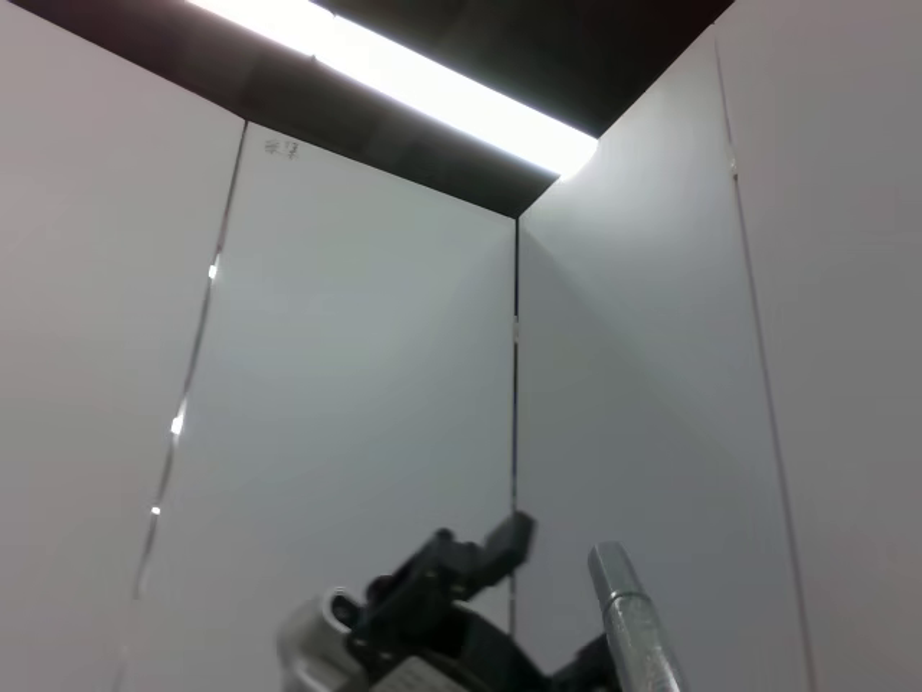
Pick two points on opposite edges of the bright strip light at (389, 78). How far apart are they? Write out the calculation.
True size ≈ 16.7 cm
Endpoints: (382, 95), (404, 48)
Size in pixels = √((404 - 382)² + (95 - 48)²) = 52 px
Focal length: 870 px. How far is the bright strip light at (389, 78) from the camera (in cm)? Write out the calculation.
Distance = focal length × true size / size in pixels = 870 × 16.7 / 52 = 279.4 cm
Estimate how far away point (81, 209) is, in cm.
100.9
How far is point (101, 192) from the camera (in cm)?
103.7
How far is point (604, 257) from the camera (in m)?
1.06
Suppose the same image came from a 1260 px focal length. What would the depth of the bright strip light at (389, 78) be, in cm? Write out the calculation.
Distance = focal length × true size / size in pixels = 1260 × 16.7 / 52 = 404.7 cm
